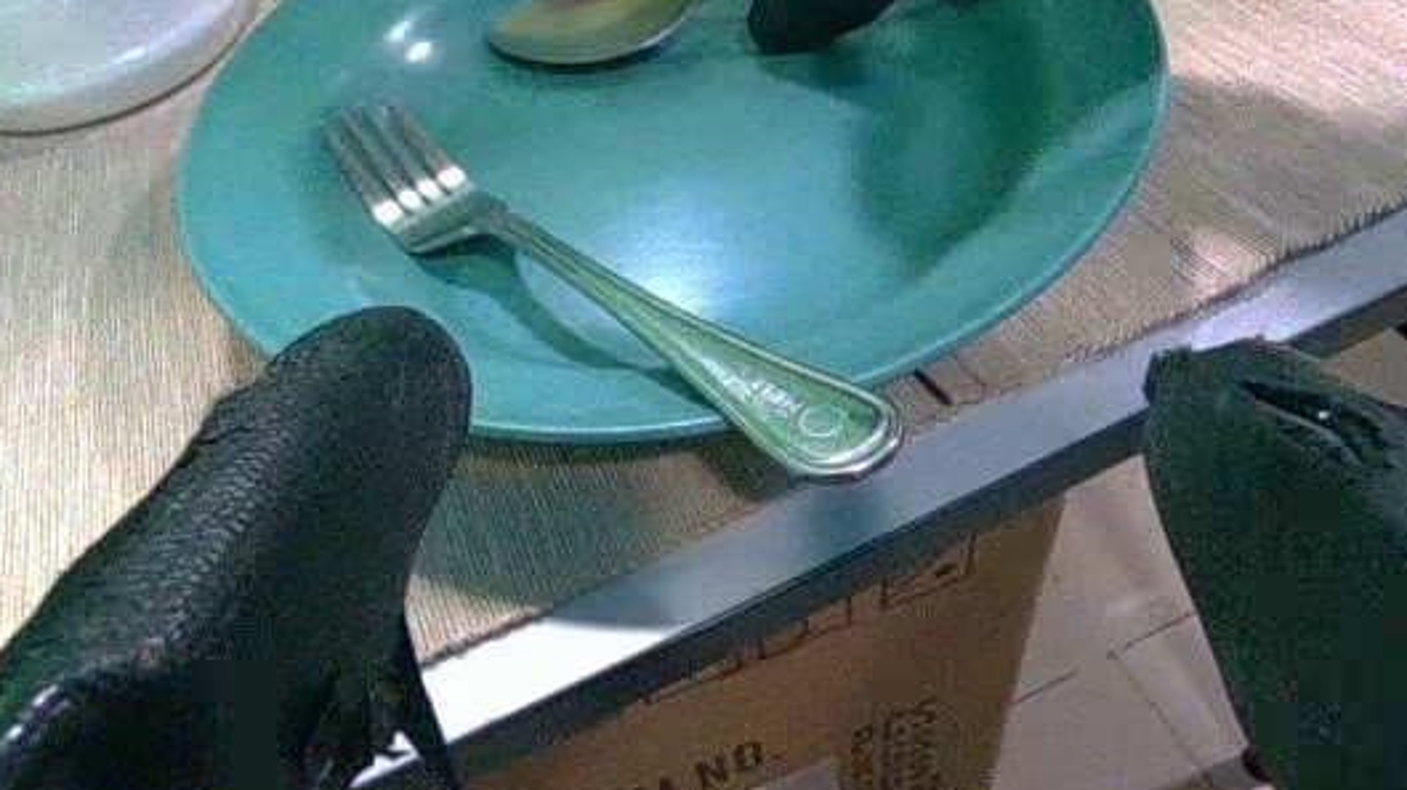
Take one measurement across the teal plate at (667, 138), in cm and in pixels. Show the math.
True size ≈ 21.6 cm
Endpoints: (195, 273), (1149, 2)
Size in the image = √((1149 - 195)² + (273 - 2)²) = 992 px
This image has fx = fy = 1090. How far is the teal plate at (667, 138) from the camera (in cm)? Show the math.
Distance from the camera = focal length × true size / size in the image = 1090 × 21.6 / 992 = 23.7 cm
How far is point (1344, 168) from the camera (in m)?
0.25
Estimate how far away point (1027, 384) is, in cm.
22.6
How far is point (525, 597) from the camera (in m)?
0.21
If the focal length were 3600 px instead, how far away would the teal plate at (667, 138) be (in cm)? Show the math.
Distance from the camera = focal length × true size / size in the image = 3600 × 21.6 / 992 = 78.4 cm
